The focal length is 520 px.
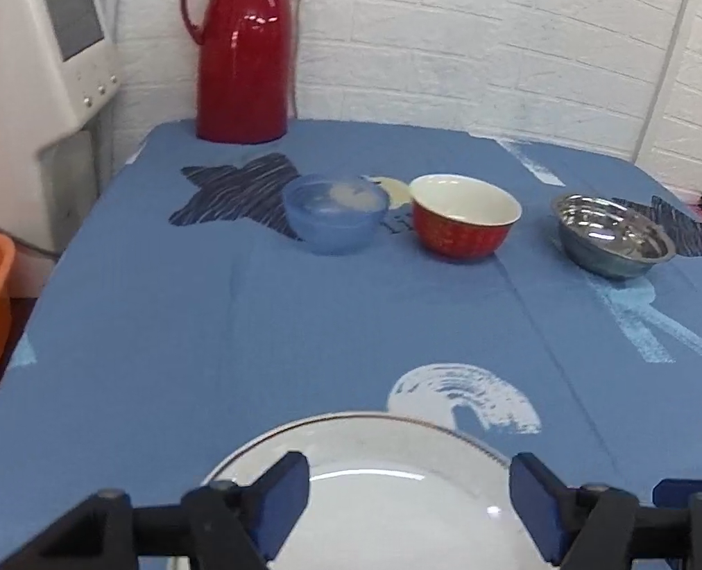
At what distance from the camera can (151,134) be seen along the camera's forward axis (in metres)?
0.728

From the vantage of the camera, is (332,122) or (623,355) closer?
(623,355)

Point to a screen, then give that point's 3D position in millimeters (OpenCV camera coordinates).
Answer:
(74, 21), at (-379, -357, 555)

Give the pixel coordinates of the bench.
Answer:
(334, 327)

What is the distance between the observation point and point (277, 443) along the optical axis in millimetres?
254

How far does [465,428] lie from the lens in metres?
0.323

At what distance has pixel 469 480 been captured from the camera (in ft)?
0.839

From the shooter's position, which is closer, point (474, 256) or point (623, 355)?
point (623, 355)

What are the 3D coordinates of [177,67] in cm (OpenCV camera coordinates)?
(-28.4, -34.9, 74.7)

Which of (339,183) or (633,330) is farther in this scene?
(339,183)

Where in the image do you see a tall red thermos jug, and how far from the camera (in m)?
(243, 38), 0.641 m

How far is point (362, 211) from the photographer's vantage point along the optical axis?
0.508m

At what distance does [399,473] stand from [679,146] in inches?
40.01

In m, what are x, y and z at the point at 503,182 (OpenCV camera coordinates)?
(0.205, -0.144, 0.681)

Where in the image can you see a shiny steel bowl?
(612, 233)

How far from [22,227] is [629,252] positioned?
30.45 inches

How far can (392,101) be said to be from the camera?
830 millimetres

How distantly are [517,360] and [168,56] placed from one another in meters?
0.695

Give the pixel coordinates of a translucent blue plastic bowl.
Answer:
[336,213]

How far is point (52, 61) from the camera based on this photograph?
0.499 meters

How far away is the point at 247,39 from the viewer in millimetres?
643

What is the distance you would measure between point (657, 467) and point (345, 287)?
286 millimetres
